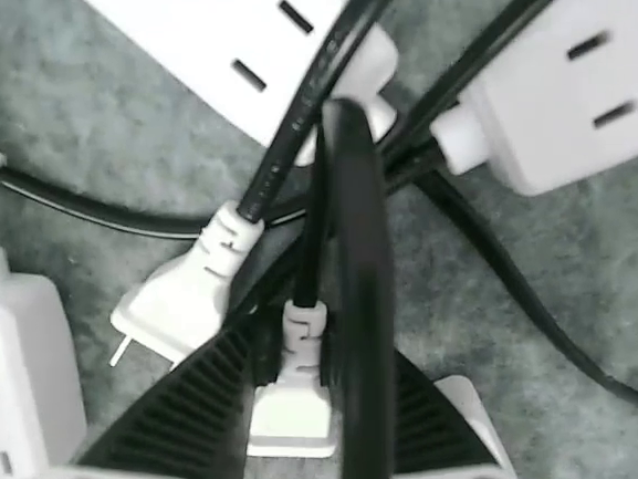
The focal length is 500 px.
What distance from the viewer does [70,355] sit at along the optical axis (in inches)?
4.97

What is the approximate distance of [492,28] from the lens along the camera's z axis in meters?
0.082

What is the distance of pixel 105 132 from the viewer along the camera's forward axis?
109 millimetres

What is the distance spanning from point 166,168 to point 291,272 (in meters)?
0.036

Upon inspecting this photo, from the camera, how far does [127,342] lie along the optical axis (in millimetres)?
126

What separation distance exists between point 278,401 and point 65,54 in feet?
0.286

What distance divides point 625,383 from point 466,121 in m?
0.082

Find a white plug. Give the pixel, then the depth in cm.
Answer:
(291, 403), 11.6 cm

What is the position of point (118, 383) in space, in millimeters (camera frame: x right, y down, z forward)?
(-52, 37, 132)

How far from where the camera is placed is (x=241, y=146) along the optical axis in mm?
108

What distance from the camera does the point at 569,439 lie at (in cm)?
12.8

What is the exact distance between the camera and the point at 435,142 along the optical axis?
0.325 ft

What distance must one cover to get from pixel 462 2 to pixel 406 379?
0.074 metres

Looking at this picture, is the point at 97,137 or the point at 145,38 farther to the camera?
the point at 97,137

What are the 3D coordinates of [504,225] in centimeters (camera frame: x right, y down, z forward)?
(4.1, -0.3, 11.0)

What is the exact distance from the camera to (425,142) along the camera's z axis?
0.101m

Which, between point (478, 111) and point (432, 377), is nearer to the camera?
point (478, 111)

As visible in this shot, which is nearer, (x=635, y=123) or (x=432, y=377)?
(x=635, y=123)
